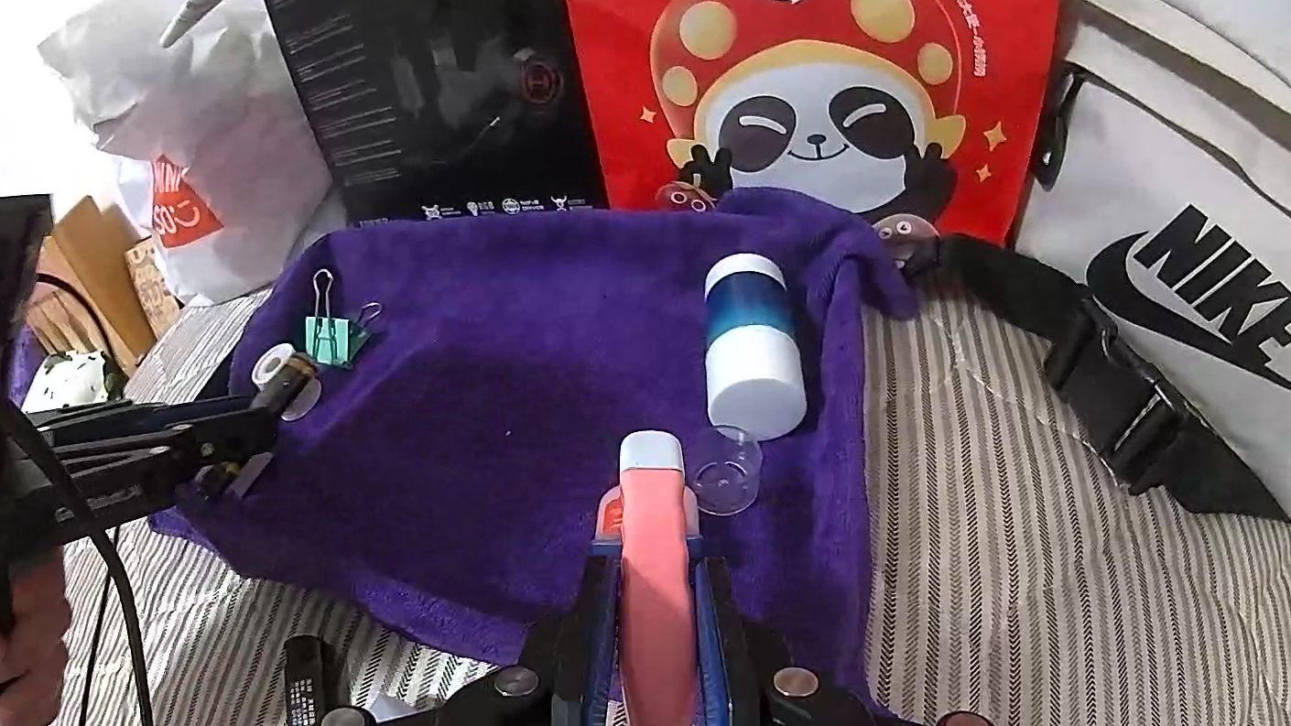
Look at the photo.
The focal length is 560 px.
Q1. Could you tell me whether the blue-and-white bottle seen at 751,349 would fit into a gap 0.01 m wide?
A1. No

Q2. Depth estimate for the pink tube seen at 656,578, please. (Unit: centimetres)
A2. It's roughly 11.5 cm from the lens.

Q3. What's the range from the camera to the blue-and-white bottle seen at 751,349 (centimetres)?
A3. It's roughly 19.4 cm from the lens.

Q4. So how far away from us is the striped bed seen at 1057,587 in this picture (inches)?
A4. The striped bed seen at 1057,587 sits about 6.3 in away.

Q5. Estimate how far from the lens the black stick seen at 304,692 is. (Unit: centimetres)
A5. It's roughly 16.0 cm from the lens.

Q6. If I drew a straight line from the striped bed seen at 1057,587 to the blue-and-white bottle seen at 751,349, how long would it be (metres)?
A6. 0.145 m

